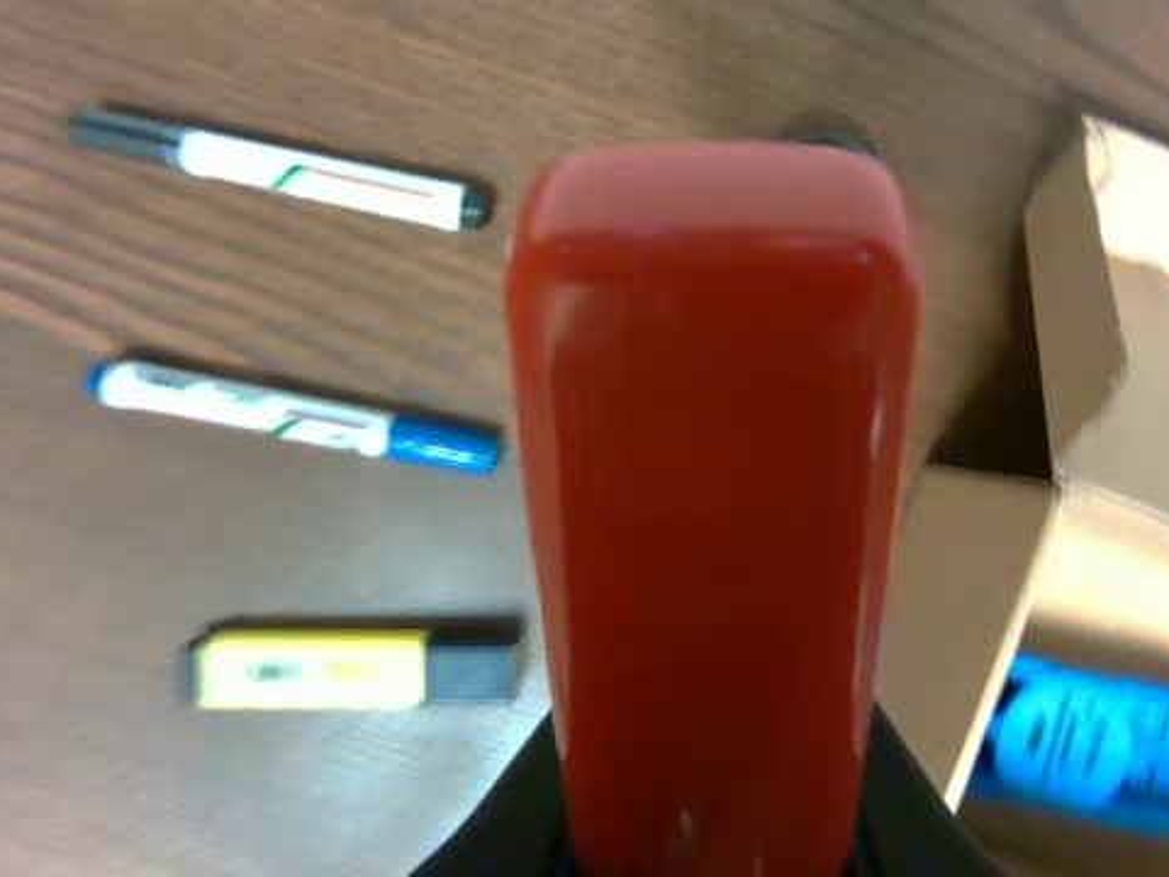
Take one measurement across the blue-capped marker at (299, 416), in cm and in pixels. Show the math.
Actual span ≈ 14.0 cm
Endpoints: (91, 377), (498, 455)
Span in the image = √((498 - 91)² + (455 - 377)²) = 414 px
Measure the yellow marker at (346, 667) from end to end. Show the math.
Actual span ≈ 11.4 cm
Endpoints: (191, 669), (515, 666)
Span in the image = √((515 - 191)² + (669 - 666)²) = 324 px
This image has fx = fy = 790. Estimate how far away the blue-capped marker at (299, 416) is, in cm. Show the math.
Distance from the camera = focal length × actual span / span in the image = 790 × 14.0 / 414 = 26.7 cm
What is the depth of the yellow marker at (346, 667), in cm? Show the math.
Distance from the camera = focal length × actual span / span in the image = 790 × 11.4 / 324 = 27.8 cm
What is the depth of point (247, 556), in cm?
28.5
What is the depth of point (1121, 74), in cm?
30.9
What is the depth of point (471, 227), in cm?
28.6
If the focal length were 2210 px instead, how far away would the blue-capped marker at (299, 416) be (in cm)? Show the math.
Distance from the camera = focal length × actual span / span in the image = 2210 × 14.0 / 414 = 74.7 cm
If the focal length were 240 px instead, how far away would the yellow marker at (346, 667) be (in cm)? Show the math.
Distance from the camera = focal length × actual span / span in the image = 240 × 11.4 / 324 = 8.4 cm
